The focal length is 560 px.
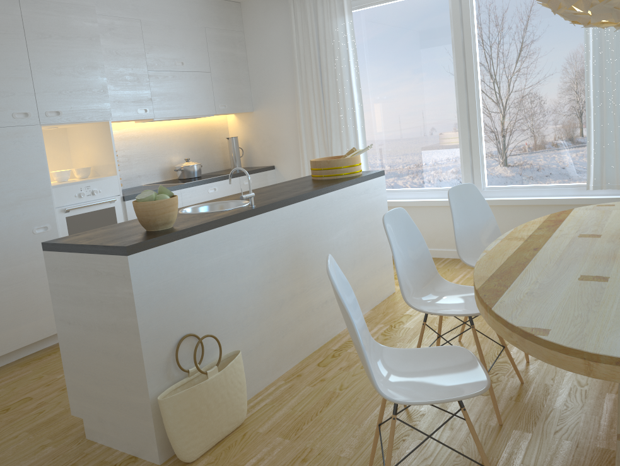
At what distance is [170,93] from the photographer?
16.5 ft

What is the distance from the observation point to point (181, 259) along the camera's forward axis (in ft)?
8.19

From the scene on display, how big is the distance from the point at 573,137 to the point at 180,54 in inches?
138

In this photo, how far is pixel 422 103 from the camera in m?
5.06

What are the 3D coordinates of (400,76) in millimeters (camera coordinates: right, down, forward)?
(839, -1458, 5118)

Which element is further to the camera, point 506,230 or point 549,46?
point 506,230

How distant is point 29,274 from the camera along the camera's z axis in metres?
3.77

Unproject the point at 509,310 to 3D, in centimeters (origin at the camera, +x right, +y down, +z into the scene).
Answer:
(61, 24, 172)

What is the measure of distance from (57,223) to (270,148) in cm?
260

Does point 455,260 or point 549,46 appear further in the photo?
point 455,260

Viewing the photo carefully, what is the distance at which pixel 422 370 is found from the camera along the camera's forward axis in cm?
202

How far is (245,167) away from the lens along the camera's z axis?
20.5 feet

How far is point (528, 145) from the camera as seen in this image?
465cm

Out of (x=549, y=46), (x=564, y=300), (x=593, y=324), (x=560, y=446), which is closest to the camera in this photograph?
(x=593, y=324)

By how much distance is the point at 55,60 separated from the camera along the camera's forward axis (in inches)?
152

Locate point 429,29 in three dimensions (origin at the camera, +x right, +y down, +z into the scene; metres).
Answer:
(1.06, -1.80, 4.87)

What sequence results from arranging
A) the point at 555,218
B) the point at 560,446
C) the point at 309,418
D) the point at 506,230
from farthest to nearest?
the point at 506,230 > the point at 555,218 > the point at 309,418 > the point at 560,446

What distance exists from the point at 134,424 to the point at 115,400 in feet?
0.45

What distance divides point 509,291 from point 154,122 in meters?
4.30

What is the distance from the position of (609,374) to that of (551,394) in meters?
1.38

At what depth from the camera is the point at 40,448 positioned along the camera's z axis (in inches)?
105

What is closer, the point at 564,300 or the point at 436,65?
the point at 564,300

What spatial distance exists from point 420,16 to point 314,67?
112cm
